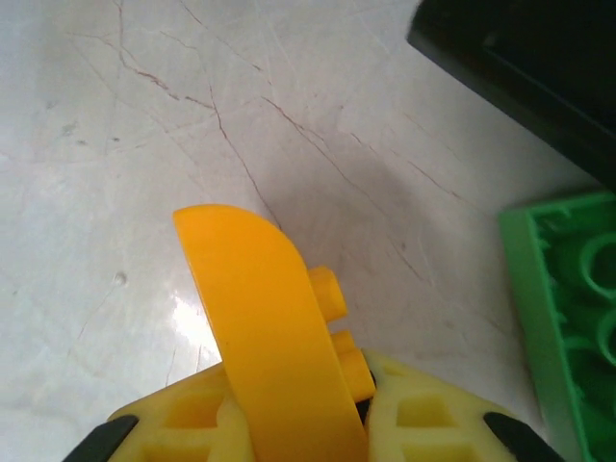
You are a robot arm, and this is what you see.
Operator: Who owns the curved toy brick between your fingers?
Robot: I can't tell from the photo.
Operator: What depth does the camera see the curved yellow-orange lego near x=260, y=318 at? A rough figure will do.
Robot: ~7 centimeters
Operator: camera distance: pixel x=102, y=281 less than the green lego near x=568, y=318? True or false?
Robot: false
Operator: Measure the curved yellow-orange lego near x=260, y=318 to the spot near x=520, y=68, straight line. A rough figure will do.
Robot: ~7 centimeters
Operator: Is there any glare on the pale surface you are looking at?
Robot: Yes, there is a bright reflection on the surface near the lower left.
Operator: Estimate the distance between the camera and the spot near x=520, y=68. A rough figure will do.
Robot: ~7 centimeters
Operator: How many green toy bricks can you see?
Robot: I can see one green toy brick, partly cut off by the edge of the view.
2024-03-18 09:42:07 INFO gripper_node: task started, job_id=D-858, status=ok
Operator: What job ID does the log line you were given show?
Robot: D-858
